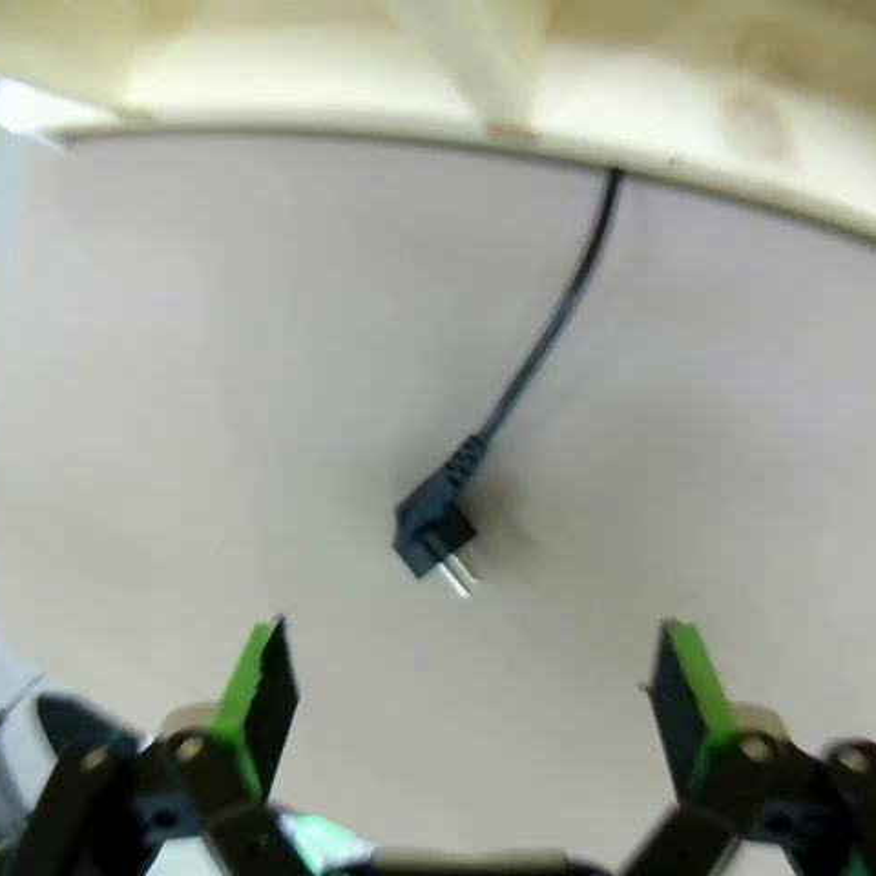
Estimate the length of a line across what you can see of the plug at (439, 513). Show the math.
Physical size ≈ 3.1 cm
Opposite edges: (396, 509), (465, 516)
Size in pixels = √((465 - 396)² + (516 - 509)²) = 69 px
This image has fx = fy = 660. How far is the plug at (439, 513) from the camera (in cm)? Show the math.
Depth = focal length × physical size / size in pixels = 660 × 3.1 / 69 = 29.7 cm
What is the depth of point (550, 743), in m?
0.319
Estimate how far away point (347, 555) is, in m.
0.337
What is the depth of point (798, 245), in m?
0.255
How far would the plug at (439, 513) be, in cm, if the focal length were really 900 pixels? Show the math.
Depth = focal length × physical size / size in pixels = 900 × 3.1 / 69 = 40.4 cm
